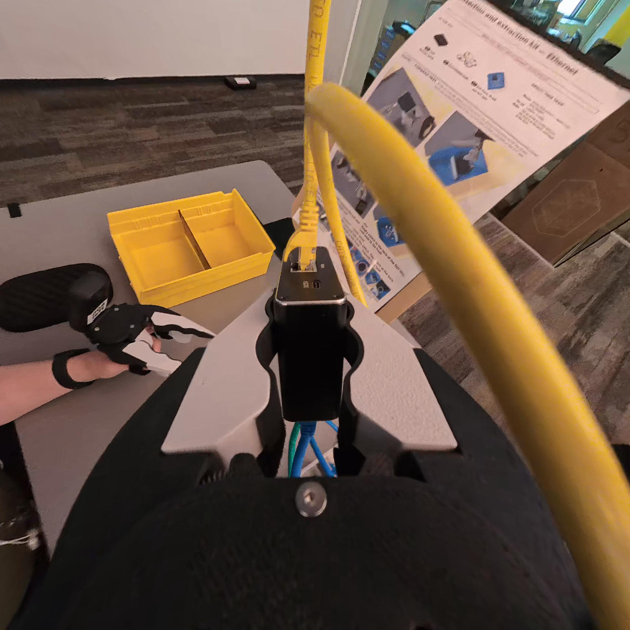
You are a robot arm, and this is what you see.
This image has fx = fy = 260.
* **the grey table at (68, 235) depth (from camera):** 0.61 m.
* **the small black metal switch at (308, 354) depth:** 0.11 m.
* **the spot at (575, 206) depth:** 1.94 m.
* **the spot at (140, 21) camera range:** 1.98 m.
